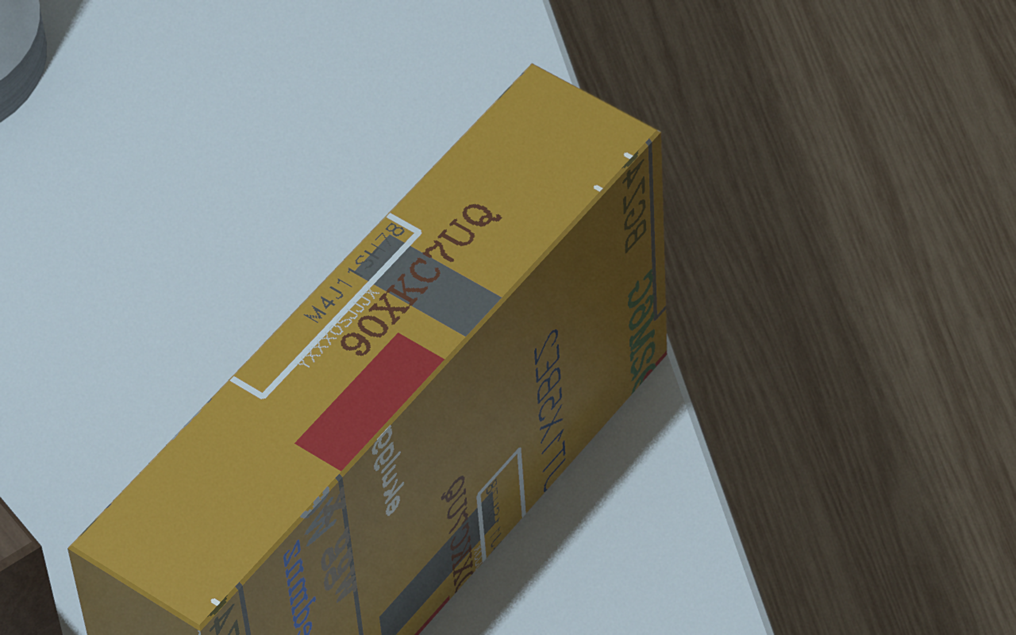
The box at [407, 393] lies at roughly 0.94 meters from the camera.
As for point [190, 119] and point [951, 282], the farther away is point [951, 282].
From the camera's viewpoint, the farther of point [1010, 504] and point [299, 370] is point [1010, 504].
